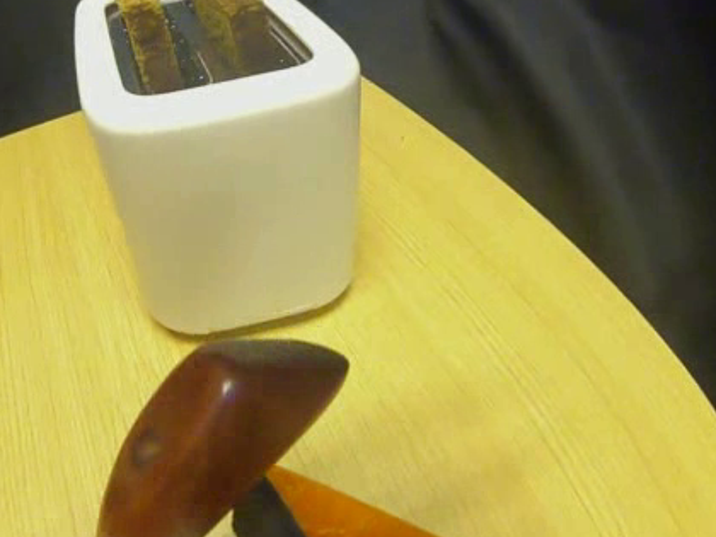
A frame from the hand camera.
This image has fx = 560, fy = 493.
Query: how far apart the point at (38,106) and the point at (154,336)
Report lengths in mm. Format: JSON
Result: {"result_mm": 422}
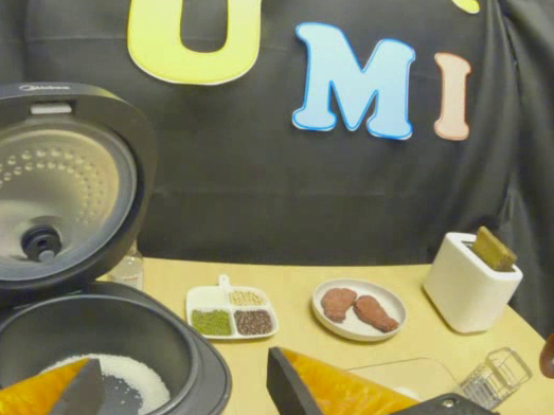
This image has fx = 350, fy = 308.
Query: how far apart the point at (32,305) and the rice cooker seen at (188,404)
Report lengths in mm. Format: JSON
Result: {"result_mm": 221}
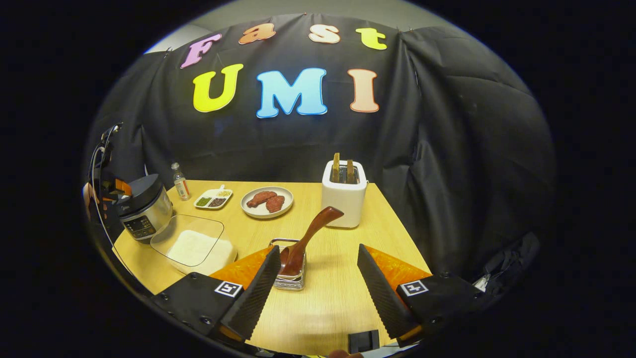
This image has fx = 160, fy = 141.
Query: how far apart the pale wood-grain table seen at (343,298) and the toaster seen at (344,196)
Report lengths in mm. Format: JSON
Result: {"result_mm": 287}
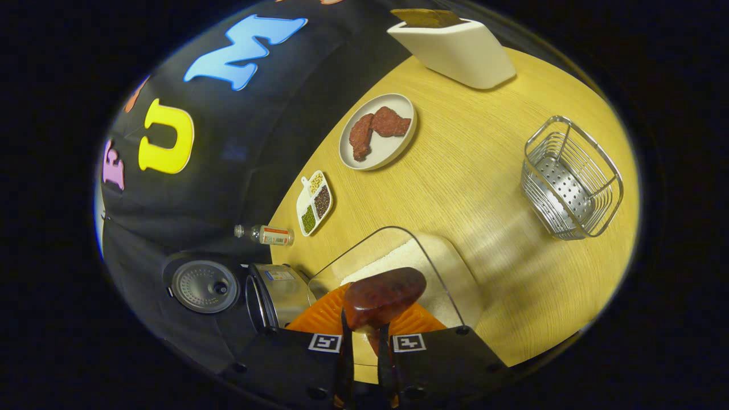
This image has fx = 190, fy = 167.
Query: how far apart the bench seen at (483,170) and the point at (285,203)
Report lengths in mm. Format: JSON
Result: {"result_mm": 667}
